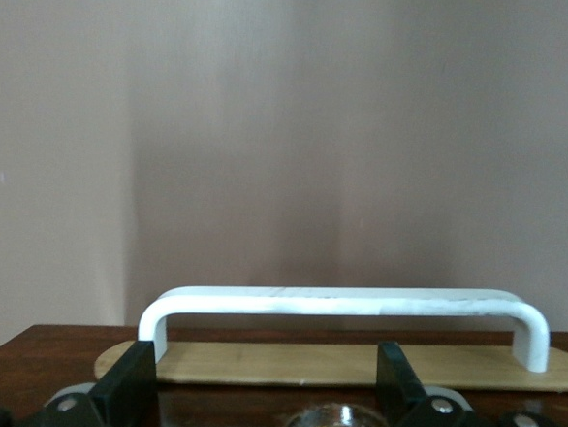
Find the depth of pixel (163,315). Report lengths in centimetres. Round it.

About 17cm.

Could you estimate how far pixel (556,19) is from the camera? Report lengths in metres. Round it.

Estimated at 0.26m.

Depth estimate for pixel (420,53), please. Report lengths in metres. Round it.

Approximately 0.27m.

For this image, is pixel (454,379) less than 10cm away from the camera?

no

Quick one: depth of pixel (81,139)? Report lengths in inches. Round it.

The depth is 12in.

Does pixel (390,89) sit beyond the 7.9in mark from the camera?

yes

